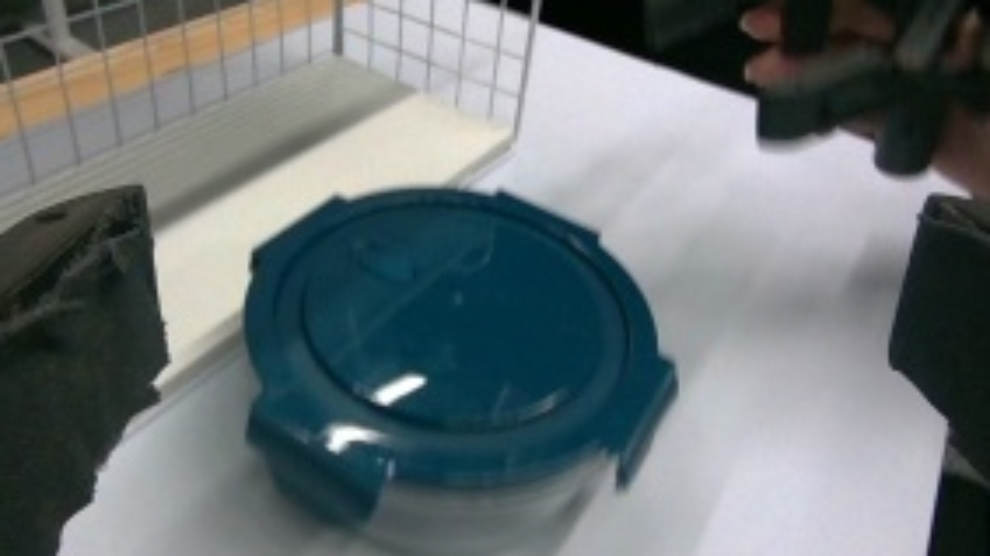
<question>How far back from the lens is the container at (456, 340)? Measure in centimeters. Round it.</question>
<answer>Approx. 26 cm</answer>
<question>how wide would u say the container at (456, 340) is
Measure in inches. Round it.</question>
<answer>Approx. 6 in</answer>
